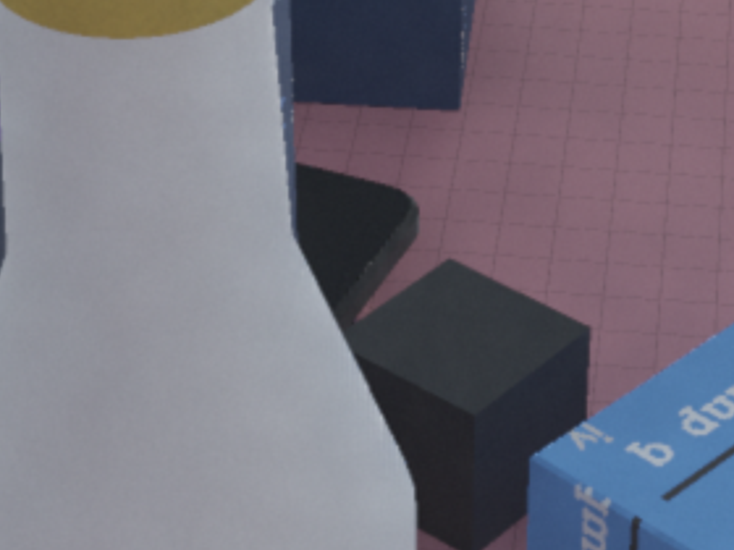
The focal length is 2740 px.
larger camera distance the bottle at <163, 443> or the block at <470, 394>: the block
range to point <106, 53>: 0.283 m
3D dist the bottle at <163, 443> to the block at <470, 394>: 0.218 m
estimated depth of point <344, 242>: 0.608 m
